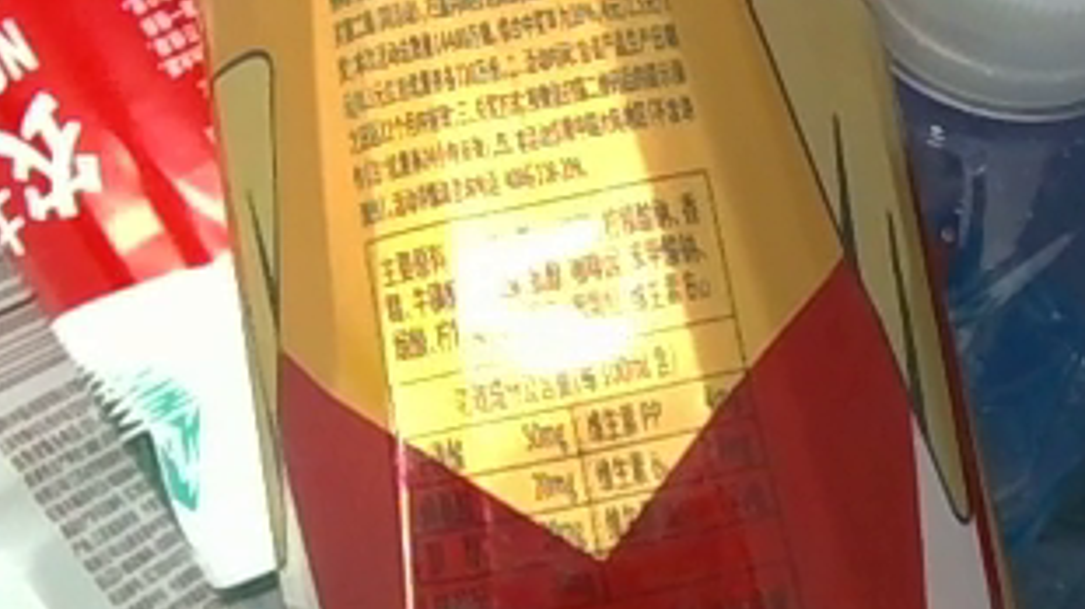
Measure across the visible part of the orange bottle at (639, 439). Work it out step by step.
True size ≈ 5.7 cm
Edges: (280, 495), (954, 390)
Size in pixels = √((954 − 280)² + (495 − 390)²) = 682 px
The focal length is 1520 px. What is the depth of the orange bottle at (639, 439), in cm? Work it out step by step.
Depth = focal length × true size / size in pixels = 1520 × 5.7 / 682 = 12.7 cm
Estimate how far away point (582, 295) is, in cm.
12.0
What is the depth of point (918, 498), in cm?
12.4
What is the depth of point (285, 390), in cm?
12.8
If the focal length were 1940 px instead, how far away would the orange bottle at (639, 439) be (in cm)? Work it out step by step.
Depth = focal length × true size / size in pixels = 1940 × 5.7 / 682 = 16.2 cm
